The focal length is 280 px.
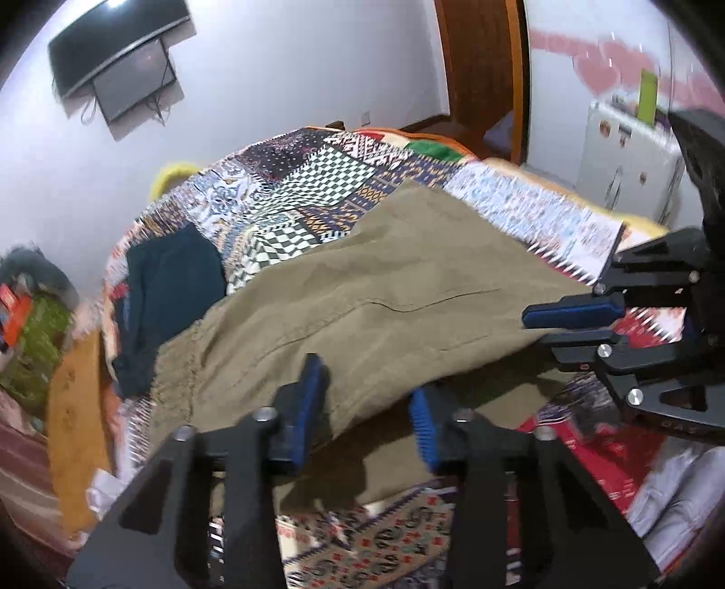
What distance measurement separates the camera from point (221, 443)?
0.065 metres

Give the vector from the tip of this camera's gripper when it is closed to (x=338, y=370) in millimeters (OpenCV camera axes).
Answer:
(-12, 3, -2)

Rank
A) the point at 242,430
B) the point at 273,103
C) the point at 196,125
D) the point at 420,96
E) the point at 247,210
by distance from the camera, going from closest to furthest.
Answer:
the point at 242,430 → the point at 247,210 → the point at 196,125 → the point at 273,103 → the point at 420,96

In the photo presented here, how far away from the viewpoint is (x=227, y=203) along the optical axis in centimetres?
60.2

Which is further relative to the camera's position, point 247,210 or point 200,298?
point 247,210

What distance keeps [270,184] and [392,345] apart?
59.6 cm

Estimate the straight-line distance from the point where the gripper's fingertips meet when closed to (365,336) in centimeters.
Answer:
1.7

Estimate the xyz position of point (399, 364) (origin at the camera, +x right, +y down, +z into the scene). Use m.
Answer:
(0.015, 0.031, 0.118)

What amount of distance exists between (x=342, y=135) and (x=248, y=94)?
101.3cm

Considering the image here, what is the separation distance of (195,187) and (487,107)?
2.079 metres

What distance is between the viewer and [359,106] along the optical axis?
5.237 ft

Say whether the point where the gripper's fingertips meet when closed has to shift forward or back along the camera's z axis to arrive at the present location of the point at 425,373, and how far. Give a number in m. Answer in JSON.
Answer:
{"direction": "back", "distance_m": 0.024}

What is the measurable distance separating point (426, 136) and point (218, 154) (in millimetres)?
1230

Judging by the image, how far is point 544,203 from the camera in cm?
29.7

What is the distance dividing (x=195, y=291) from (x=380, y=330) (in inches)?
14.32

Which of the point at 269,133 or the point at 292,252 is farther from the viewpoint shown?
the point at 269,133

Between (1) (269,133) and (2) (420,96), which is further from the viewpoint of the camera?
(2) (420,96)

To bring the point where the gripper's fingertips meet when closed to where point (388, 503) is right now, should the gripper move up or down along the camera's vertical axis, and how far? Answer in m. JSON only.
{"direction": "down", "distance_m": 0.069}

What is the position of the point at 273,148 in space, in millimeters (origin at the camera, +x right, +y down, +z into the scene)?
(-242, -381, 643)

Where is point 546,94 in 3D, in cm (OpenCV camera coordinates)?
(84.0, -90.9, 82.6)

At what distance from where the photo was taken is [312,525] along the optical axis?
105 millimetres

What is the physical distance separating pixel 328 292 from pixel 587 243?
289mm

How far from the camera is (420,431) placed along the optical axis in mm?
84

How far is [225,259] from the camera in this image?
0.434 metres

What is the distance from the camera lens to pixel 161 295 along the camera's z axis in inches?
15.15

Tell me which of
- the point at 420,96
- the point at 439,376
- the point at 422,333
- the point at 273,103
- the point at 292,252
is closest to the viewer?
the point at 439,376

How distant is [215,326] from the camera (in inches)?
7.35
